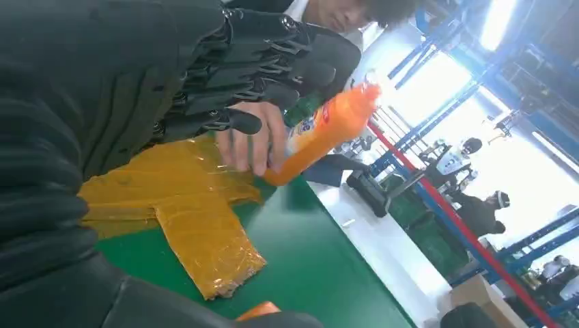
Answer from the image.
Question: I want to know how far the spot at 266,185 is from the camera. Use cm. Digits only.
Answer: 51

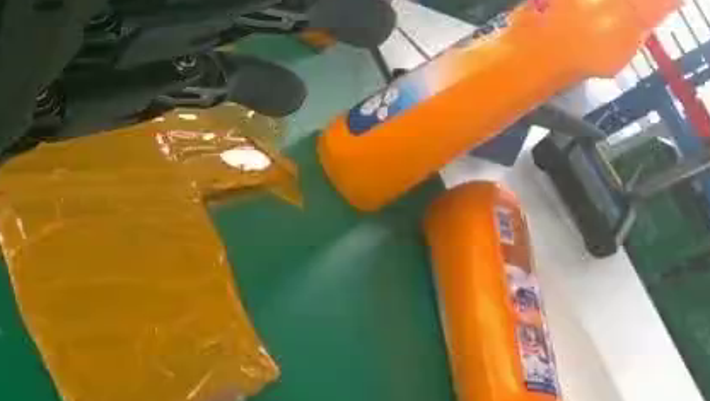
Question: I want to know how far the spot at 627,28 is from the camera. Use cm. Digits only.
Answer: 38

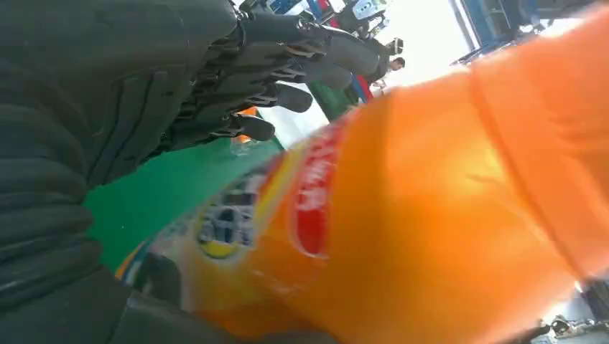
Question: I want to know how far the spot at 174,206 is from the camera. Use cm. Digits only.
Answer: 36

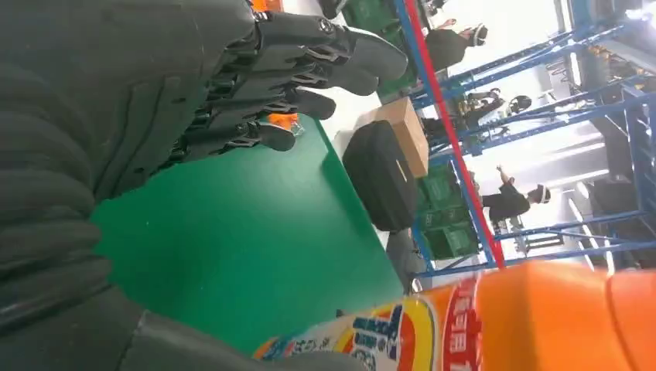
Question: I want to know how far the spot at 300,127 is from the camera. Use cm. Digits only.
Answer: 56

